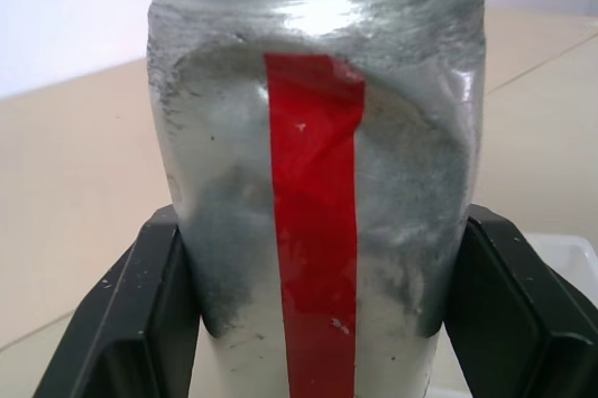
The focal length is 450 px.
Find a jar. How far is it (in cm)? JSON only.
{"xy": [312, 196], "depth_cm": 6.1}
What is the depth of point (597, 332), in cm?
6.0
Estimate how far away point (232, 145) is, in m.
0.061
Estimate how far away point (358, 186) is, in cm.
6.0
